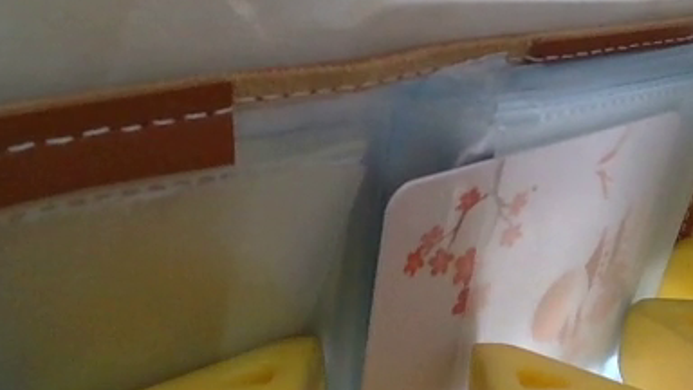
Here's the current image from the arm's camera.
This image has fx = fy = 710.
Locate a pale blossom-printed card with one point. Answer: 414,381
